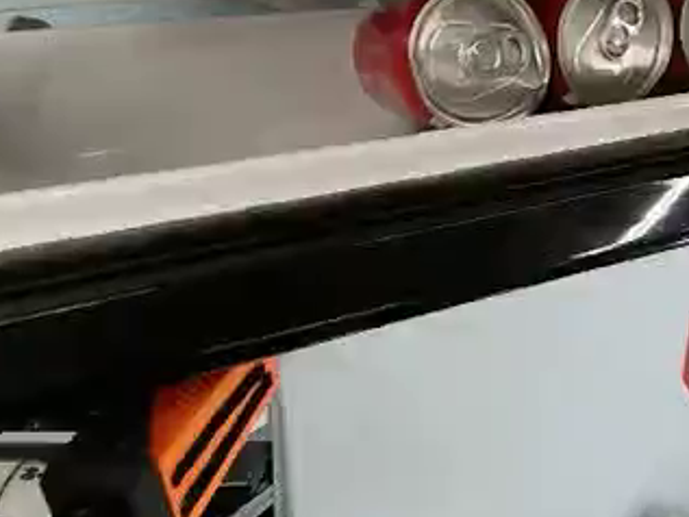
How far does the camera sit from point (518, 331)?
3.607 feet

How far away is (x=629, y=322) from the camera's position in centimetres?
114.5

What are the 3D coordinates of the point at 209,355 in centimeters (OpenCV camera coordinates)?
(-3.0, 2.2, 13.5)

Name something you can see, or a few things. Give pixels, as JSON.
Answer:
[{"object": "fridge door", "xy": [629, 207]}]

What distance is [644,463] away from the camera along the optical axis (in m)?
1.326

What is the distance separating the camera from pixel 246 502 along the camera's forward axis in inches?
27.07

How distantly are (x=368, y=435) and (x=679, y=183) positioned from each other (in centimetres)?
106.7

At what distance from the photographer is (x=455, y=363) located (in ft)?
3.603

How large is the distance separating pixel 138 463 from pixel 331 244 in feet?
0.209

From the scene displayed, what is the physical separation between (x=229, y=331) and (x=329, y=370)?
942 mm

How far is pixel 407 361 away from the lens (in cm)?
107.8

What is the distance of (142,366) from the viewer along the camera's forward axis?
0.438 ft

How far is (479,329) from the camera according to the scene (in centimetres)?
107.9

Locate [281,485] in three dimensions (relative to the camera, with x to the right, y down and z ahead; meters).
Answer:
(-0.065, 0.257, 0.649)
